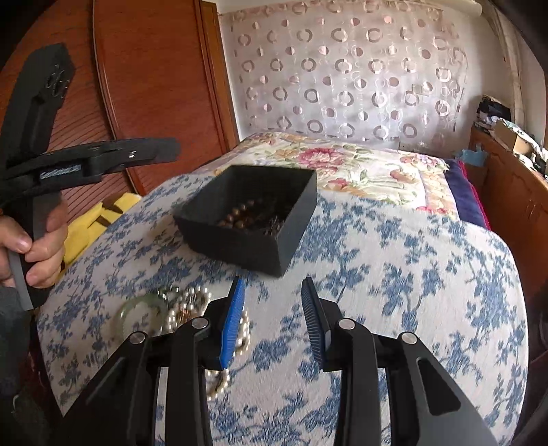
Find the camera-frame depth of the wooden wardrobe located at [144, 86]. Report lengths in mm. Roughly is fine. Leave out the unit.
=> 684
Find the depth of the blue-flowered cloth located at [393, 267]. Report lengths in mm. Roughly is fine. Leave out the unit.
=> 190
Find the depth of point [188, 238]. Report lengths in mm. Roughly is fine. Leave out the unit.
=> 232
